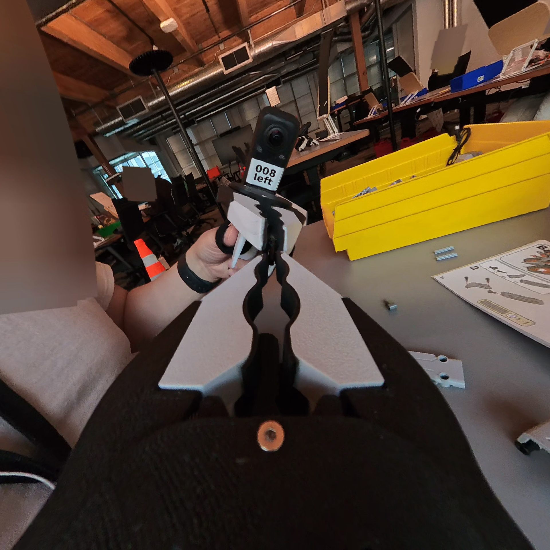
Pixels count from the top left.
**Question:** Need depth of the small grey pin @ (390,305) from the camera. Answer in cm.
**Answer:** I'd estimate 25.9 cm.

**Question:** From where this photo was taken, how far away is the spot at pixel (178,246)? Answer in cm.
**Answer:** It's 360.8 cm away.

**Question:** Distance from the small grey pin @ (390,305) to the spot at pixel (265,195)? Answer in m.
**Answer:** I get 0.185 m.

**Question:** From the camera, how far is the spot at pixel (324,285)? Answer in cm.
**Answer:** About 10.4 cm.

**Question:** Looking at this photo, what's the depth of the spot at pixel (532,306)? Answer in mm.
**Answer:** 199 mm.

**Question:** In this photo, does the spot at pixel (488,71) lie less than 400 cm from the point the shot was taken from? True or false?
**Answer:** True

